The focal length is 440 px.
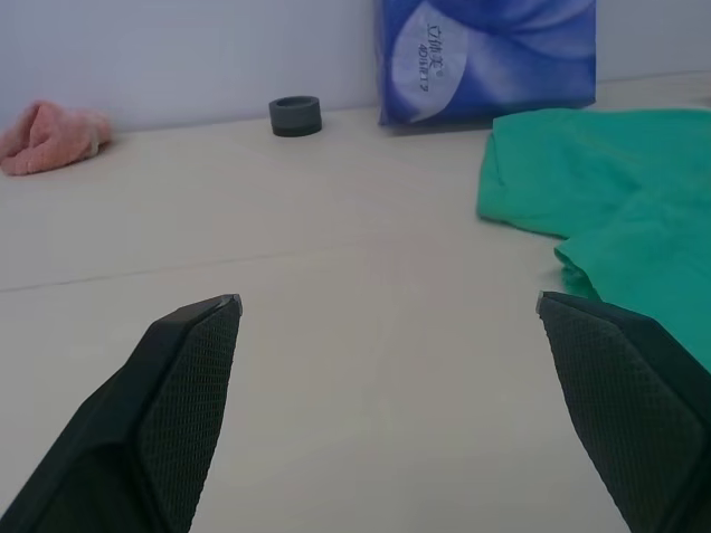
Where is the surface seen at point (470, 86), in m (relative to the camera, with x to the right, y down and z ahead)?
(0.124, -0.195, 0.476)

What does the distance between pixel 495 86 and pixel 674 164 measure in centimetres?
20.8

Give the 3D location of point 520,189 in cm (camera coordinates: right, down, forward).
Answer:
(12.5, -5.9, 33.4)

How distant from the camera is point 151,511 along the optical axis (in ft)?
0.201

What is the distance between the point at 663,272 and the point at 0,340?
0.370 meters

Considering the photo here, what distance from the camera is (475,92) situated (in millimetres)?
477

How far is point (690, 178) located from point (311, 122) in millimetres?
387

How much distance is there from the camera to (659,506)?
0.064 meters

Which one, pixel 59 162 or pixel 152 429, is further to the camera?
pixel 59 162

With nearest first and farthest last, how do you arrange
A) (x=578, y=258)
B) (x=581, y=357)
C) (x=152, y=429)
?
(x=152, y=429) → (x=581, y=357) → (x=578, y=258)

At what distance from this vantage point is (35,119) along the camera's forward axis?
0.498 meters

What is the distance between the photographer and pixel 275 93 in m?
0.596

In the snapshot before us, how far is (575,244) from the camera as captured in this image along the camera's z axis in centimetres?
24.7

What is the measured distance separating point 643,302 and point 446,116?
0.333 m

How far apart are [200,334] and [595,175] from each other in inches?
13.29

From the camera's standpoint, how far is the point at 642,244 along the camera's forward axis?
0.239 meters

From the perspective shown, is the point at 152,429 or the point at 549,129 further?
the point at 549,129

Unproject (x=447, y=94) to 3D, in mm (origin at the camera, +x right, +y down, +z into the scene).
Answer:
(100, -186, 476)

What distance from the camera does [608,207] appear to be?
0.293 metres

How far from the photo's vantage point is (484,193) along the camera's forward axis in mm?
343

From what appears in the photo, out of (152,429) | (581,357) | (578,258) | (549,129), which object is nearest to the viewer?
(152,429)

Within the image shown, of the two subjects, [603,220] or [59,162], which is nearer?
[603,220]
